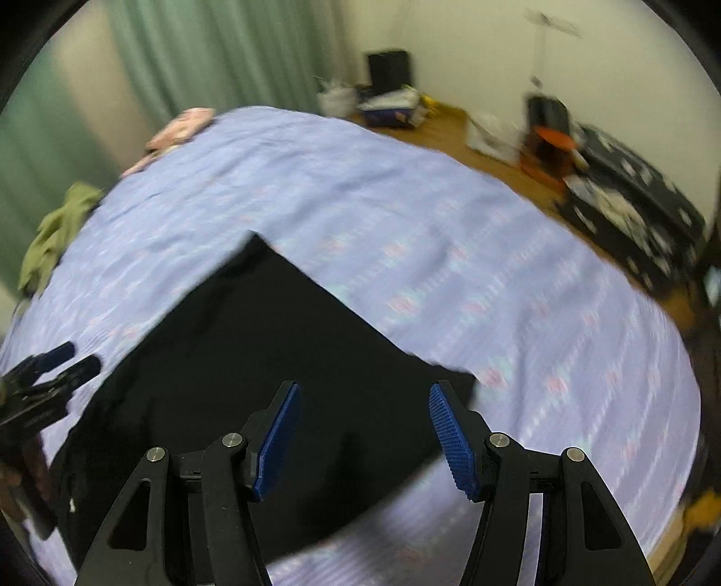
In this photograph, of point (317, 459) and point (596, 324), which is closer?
point (317, 459)

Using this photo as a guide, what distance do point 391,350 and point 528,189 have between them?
1354mm

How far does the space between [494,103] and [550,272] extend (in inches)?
71.57

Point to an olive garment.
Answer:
(59, 230)

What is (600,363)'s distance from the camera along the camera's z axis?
18.1 centimetres

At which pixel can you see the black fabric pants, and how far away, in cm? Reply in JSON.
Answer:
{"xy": [253, 361], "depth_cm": 21.7}

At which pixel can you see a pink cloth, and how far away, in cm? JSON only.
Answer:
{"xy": [180, 129], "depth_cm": 70.7}

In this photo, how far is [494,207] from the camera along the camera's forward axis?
0.30 meters

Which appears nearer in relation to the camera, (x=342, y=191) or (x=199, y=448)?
(x=199, y=448)

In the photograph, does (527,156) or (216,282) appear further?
(527,156)

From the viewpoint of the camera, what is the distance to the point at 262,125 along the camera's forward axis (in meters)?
0.59

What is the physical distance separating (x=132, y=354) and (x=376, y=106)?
1.92 metres

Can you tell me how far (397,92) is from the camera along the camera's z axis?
1.54 metres

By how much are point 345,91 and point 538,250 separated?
6.972 ft

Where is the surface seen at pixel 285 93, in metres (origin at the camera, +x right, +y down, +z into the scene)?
(-0.572, -1.584, 1.518)

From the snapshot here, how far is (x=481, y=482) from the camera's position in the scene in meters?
0.06

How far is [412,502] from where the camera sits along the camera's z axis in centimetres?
15.3

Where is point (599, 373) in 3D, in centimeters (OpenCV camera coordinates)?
(20.6, 5.6, 17.5)

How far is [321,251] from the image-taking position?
0.936ft

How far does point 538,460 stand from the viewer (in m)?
0.07
